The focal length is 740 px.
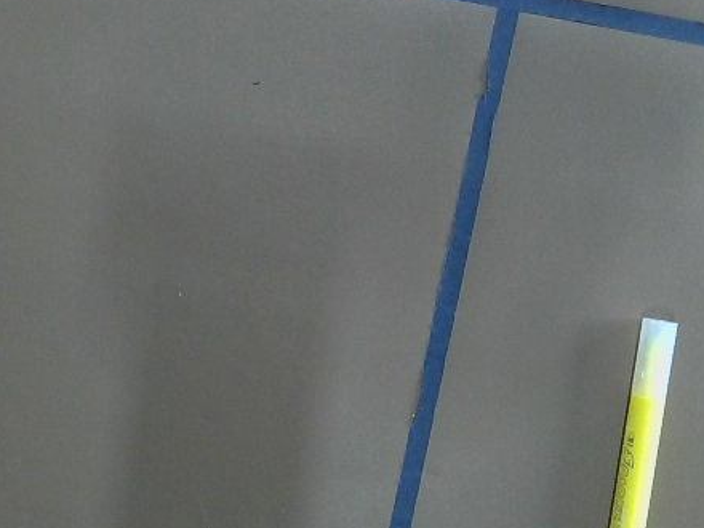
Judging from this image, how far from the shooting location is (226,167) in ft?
1.169

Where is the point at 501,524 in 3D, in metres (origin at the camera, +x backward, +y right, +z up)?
(-0.349, 0.072, -0.124)

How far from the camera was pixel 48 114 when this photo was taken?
0.363 metres

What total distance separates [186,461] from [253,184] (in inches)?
5.43

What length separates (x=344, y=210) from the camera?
1.154 feet

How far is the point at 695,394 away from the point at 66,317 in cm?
30.2

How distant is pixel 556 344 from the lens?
345 millimetres

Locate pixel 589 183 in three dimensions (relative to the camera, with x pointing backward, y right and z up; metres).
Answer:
(-0.342, 0.111, 0.038)

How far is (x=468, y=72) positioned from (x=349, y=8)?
0.207ft

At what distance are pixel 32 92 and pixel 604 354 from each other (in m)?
0.300

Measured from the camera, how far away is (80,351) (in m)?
0.364

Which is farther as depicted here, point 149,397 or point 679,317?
point 149,397

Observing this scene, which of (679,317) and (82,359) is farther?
(82,359)

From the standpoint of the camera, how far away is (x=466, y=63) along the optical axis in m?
0.346

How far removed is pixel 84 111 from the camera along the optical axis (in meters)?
0.362

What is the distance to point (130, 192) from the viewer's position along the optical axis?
0.360 m

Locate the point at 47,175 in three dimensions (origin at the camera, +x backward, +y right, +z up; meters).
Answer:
(-0.364, -0.147, 0.043)

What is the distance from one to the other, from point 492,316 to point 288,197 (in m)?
0.112

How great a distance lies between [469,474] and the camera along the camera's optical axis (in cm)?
34.9

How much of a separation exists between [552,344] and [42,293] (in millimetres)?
247
